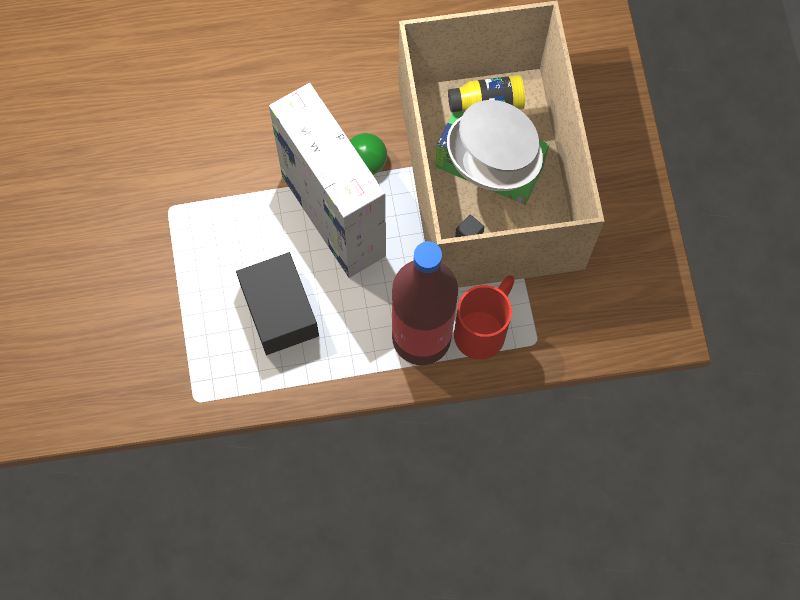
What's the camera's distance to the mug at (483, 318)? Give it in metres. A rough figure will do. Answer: 1.7 m
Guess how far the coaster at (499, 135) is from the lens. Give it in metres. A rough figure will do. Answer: 1.7 m
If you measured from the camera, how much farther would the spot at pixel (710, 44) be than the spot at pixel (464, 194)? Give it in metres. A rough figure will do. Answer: 0.8 m
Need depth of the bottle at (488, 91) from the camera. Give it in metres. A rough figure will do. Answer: 1.7 m
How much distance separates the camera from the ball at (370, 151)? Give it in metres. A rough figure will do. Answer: 1.8 m
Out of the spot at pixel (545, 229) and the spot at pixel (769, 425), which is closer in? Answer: The spot at pixel (545, 229)
